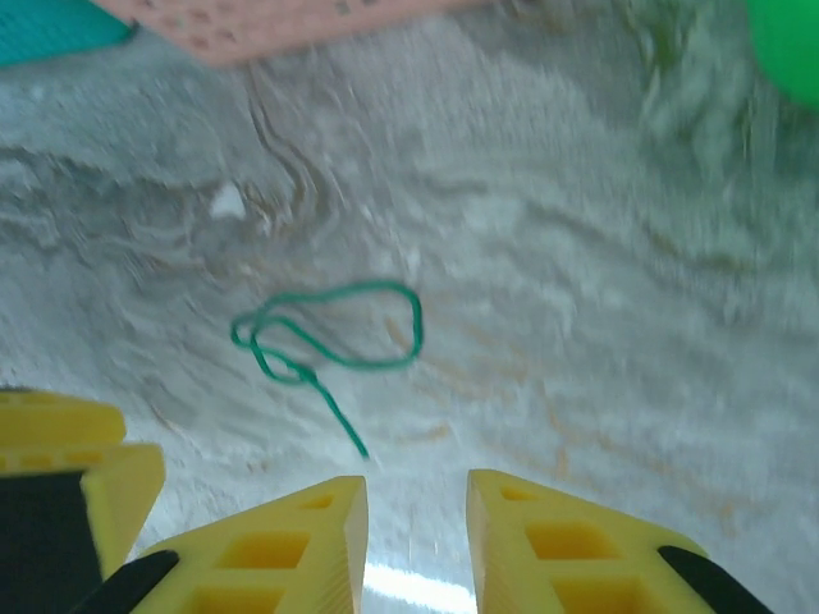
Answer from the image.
Going sideways, which direction moves the gripper toward the teal basket near (39, 28): right or left? left
Pretend the robot grabs the green basket near (783, 24) and brings it to the teal basket near (39, 28). Does the gripper carry it left or right in the frame? left
Pretend the robot grabs the green basket near (783, 24) and brings it to the pink basket near (223, 32). Does the gripper carry it left or right in the frame? left
